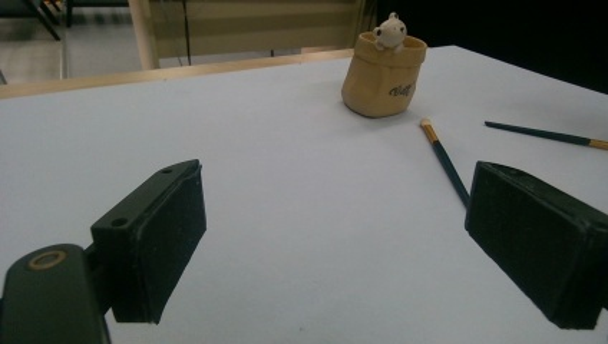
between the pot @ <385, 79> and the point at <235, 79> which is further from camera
The more distant is the point at <235, 79>.
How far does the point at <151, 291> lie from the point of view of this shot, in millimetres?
69 mm, roughly.
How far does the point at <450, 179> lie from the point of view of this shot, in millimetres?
Maybe 266 mm.
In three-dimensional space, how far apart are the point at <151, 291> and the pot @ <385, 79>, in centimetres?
Best guess: 30.7 cm.
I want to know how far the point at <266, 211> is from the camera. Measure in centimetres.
Depth: 22.0 cm.
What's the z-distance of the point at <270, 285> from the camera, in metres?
Somewhere near 0.174 m.
